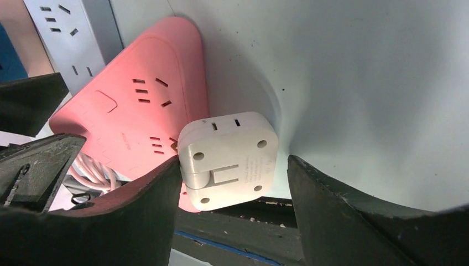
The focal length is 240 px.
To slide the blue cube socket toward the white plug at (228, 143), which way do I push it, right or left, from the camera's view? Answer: right
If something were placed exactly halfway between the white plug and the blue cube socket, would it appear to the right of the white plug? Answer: no
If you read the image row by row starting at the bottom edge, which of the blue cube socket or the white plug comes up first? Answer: the white plug
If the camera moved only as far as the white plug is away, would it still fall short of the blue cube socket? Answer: yes
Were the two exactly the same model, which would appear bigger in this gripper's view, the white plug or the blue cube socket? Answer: the white plug
